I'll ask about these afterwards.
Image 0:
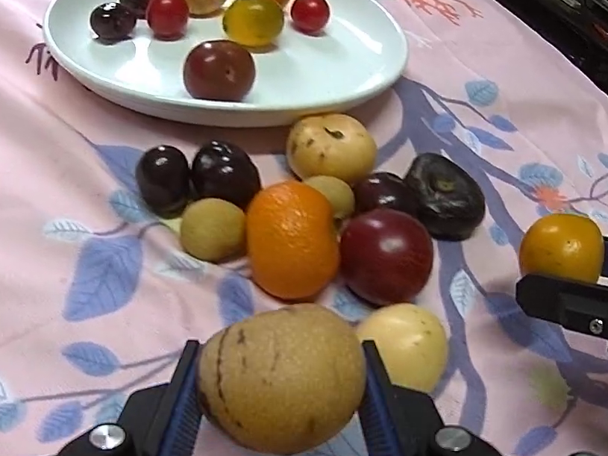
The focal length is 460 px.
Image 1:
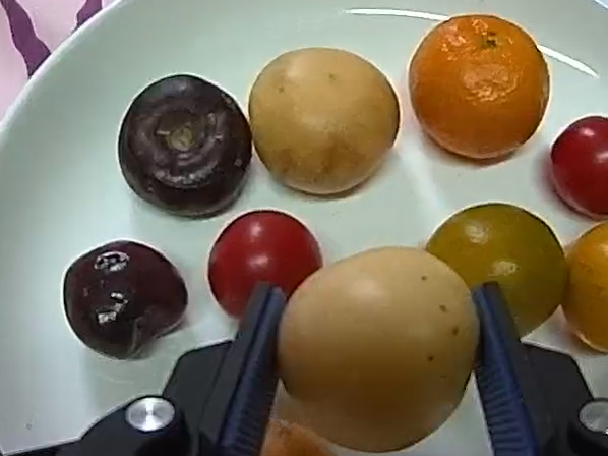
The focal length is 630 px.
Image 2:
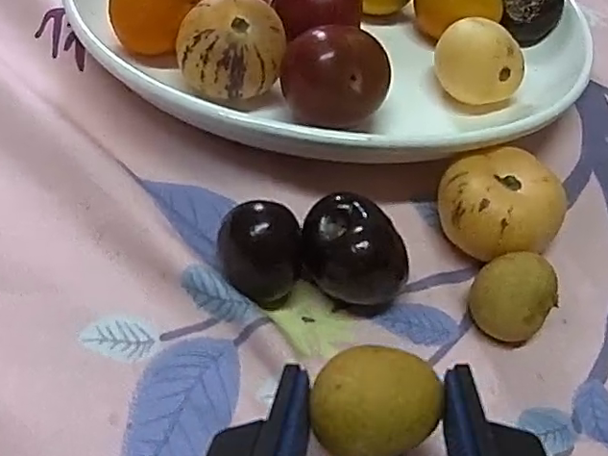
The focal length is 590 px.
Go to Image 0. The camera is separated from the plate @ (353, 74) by 12.0 in.
